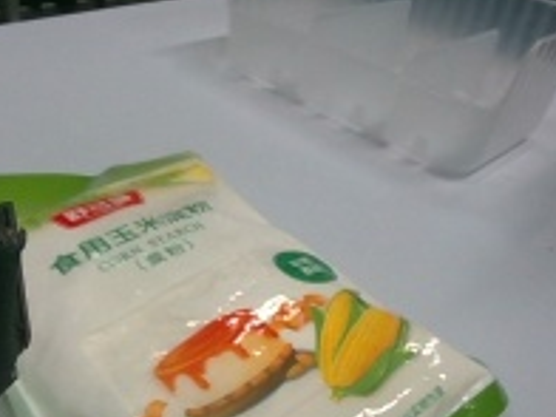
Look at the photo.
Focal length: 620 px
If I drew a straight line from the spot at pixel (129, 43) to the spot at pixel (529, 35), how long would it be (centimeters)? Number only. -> 31
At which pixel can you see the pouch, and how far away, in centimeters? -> (236, 347), 20 centimetres
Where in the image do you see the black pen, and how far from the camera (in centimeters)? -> no black pen visible
